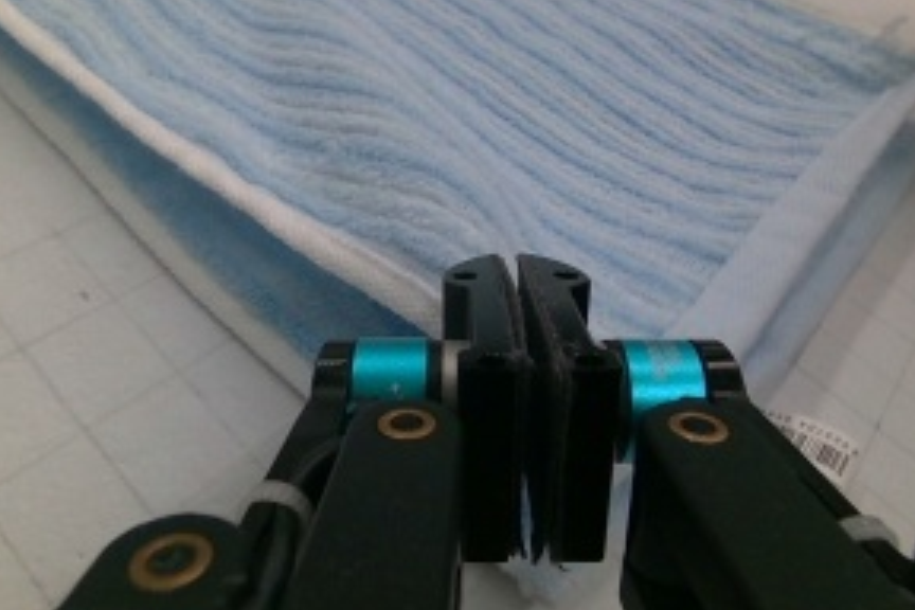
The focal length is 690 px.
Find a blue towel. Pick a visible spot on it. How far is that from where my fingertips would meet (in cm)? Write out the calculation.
Where the fingertips would meet: pixel (500, 328), depth ~ 11.4 cm
Blue towel: pixel (449, 84), depth ~ 21.9 cm
Forward = object depth - fingertip depth = 21.9 - 11.4 = 10.5 cm
Right of the fingertips ~ -0.7 cm
Down from the fingertips ~ -7.1 cm
Total distance = sqrt(forward**2 + right**2 + down**2) = sqrt(10.5**2 + (-0.7)**2 + (-7.1)**2) = 12.7 cm
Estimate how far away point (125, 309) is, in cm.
14.9
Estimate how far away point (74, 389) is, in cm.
13.5
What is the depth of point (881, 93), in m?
0.250
